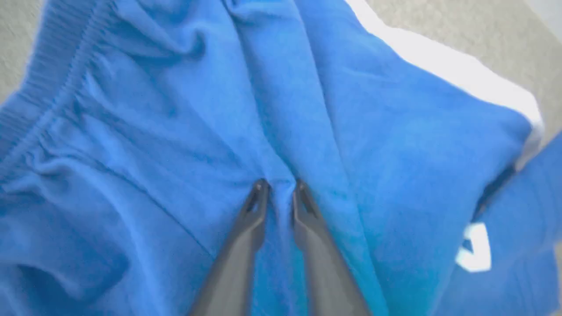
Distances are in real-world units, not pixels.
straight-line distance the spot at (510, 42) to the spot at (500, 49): 1.6 cm.
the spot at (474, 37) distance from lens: 13.5 cm.
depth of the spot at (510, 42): 14.2 cm.
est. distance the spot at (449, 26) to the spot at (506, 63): 4.8 cm.
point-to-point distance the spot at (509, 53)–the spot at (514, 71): 1.4 cm.
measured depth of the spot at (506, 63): 13.6 cm.
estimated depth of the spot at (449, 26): 13.2 cm.
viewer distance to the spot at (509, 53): 13.9 cm.
